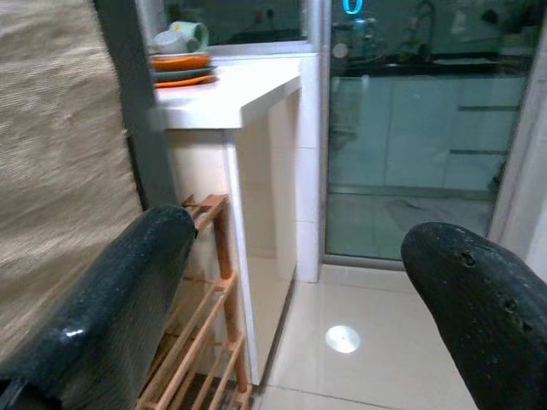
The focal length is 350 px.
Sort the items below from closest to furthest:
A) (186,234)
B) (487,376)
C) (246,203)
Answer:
(487,376)
(186,234)
(246,203)

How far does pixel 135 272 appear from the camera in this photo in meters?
0.067

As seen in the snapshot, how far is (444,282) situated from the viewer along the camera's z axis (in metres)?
0.081

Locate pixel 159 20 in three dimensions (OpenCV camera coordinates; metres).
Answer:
(-0.350, -0.542, 1.037)

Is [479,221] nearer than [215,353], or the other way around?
[215,353]

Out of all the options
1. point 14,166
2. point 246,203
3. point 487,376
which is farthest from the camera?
point 246,203

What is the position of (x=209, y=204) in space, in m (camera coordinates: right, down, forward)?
(-0.115, 0.005, 0.608)

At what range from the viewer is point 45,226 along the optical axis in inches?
11.38

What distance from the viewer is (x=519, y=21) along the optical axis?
95.0 cm

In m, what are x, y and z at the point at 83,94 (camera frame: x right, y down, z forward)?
(-0.180, -0.100, 0.322)

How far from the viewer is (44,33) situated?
0.284 metres

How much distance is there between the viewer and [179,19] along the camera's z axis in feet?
3.482

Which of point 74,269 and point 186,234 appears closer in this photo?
point 186,234

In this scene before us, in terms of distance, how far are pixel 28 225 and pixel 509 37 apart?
118.8 cm

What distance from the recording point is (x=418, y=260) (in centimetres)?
9.3

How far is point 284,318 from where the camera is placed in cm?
110.9

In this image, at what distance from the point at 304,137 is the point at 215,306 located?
587 millimetres

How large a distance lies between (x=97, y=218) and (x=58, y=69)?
0.453ft

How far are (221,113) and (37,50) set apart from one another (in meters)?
0.306

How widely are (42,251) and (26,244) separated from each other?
0.014 meters

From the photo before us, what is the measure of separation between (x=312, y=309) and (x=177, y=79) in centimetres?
80.2

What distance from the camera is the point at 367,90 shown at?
42.59 inches

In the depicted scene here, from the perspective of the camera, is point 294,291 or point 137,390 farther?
point 294,291
